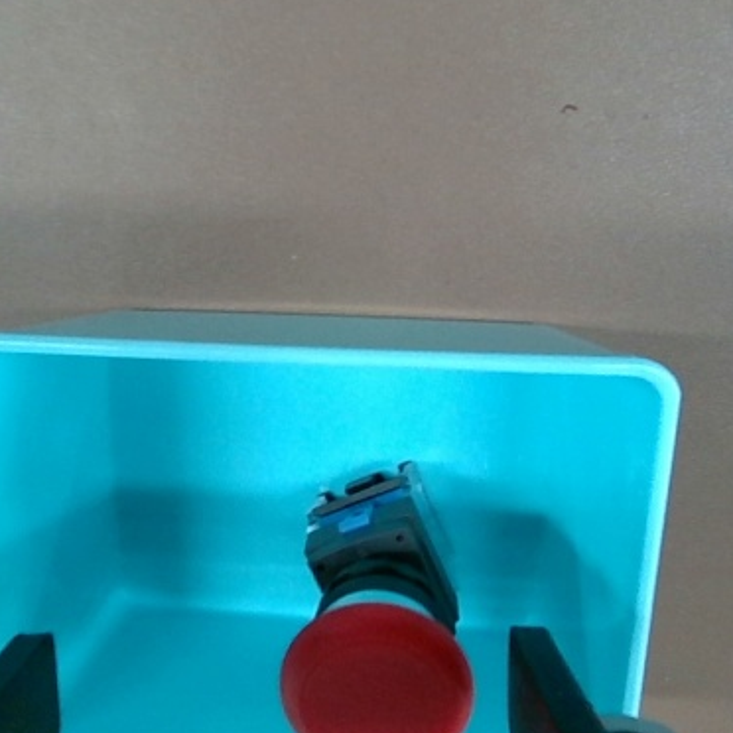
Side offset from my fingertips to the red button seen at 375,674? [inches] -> 0.7in to the right.
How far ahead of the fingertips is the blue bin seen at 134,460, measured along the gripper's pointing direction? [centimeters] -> 6.2cm.
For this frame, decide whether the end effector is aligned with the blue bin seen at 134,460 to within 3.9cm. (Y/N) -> N.
